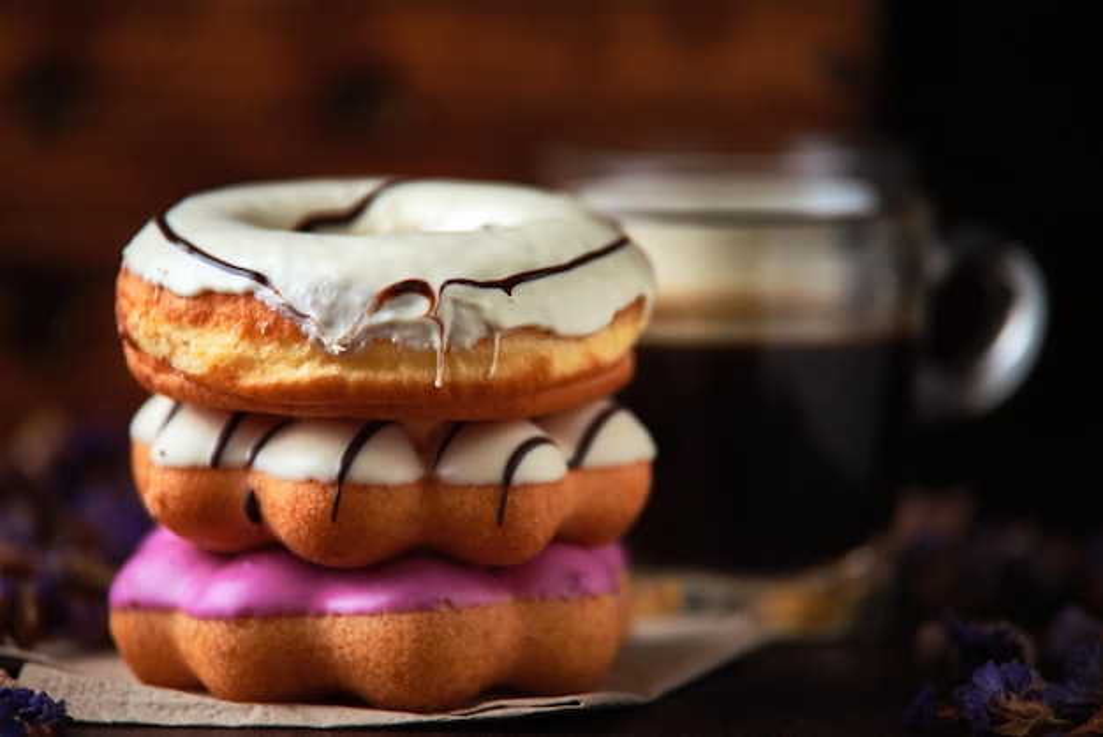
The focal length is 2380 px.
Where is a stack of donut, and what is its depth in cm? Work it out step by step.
Pixel: (379, 443)
Endpoints: (252, 697), (506, 189)
Size in pixels = √((506 − 252)² + (697 − 189)²) = 568 px
Real size ≈ 9.4 cm
Distance = focal length × real size ÷ size in pixels = 2380 × 9.4 ÷ 568 = 39.4 cm
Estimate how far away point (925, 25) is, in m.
0.67
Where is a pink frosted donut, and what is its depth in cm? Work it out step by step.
Pixel: (367, 625)
Endpoints: (113, 621), (624, 628)
Size in pixels = √((624 − 113)² + (628 − 621)²) = 511 px
Real size ≈ 8.6 cm
Distance = focal length × real size ÷ size in pixels = 2380 × 8.6 ÷ 511 = 40.1 cm
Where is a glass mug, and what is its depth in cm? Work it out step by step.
Pixel: (793, 346)
Endpoints: (790, 152), (793, 568)
Size in pixels = √((793 − 790)² + (568 − 152)²) = 416 px
Real size ≈ 8.9 cm
Distance = focal length × real size ÷ size in pixels = 2380 × 8.9 ÷ 416 = 50.9 cm
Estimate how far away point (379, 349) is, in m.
0.38
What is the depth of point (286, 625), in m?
0.40
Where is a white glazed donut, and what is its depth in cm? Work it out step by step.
Pixel: (381, 300)
Endpoints: (117, 300), (651, 300)
Size in pixels = 651 − 117 = 534 px
Real size ≈ 8.7 cm
Distance = focal length × real size ÷ size in pixels = 2380 × 8.7 ÷ 534 = 38.8 cm
